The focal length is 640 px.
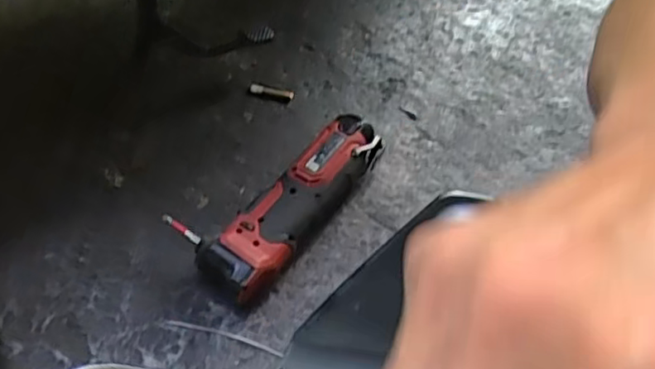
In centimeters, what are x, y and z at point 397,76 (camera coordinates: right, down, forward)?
(8.5, -13.1, 77.9)

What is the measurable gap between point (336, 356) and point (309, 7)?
1.855ft

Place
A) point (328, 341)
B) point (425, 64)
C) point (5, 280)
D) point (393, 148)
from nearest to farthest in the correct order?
point (328, 341), point (5, 280), point (393, 148), point (425, 64)

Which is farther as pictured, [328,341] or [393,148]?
[393,148]

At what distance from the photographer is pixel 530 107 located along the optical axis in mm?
793

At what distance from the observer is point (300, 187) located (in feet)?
2.014

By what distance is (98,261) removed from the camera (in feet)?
1.935

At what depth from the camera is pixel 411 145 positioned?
0.720 m

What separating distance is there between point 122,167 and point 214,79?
5.69 inches

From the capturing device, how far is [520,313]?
0.109 metres

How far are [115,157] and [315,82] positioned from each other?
240 mm

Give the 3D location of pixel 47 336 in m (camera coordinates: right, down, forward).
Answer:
(-0.242, 0.131, 0.548)

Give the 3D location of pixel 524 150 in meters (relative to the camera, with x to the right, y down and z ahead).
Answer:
(0.226, -0.040, 0.745)

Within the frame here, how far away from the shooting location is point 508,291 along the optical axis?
0.112m

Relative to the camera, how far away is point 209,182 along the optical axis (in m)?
0.644

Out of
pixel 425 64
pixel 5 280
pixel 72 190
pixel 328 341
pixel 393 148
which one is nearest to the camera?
pixel 328 341

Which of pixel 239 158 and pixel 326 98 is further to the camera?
pixel 326 98

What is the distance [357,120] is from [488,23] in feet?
1.091

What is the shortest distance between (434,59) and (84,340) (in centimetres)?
51.8

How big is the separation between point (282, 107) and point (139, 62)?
16.9 centimetres

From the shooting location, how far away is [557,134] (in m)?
0.774

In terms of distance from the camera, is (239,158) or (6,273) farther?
(239,158)

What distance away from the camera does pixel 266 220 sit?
59.1 centimetres
